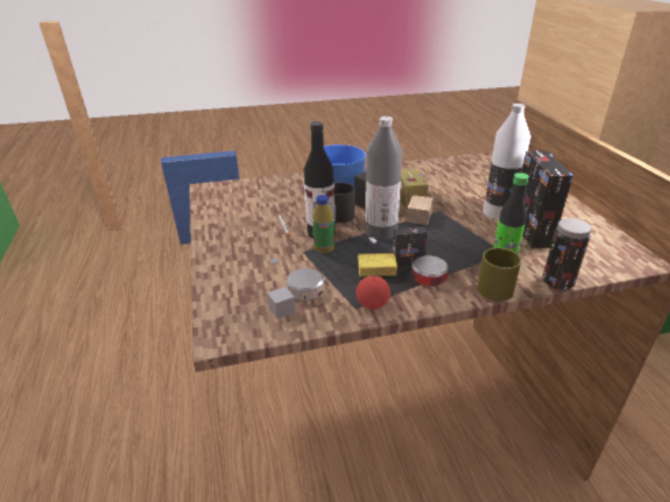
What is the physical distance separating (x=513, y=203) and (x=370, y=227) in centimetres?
37.4

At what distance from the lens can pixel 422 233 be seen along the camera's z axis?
117.2cm

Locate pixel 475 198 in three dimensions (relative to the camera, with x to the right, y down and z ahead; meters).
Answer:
(0.437, -0.163, 1.514)

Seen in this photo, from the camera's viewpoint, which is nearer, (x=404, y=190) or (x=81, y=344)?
(x=404, y=190)

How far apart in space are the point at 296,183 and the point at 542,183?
766 millimetres

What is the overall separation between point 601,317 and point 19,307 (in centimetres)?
261.8

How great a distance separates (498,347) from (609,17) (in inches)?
55.41

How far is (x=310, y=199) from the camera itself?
49.91 inches

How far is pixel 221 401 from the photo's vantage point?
1.99 m

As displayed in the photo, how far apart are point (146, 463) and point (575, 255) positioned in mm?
1578

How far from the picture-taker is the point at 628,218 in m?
1.31

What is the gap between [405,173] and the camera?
1.50 meters

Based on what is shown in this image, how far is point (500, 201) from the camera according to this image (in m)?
1.37

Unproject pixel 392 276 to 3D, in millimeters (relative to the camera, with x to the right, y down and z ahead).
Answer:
(138, 60, 1166)

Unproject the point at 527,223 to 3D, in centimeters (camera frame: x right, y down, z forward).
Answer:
(51.1, -7.5, 128.7)

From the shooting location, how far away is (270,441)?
182.1 centimetres

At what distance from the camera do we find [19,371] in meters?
2.16

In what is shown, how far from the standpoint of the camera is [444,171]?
5.549ft

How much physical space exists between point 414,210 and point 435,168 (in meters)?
0.41

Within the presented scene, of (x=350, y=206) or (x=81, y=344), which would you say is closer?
(x=350, y=206)
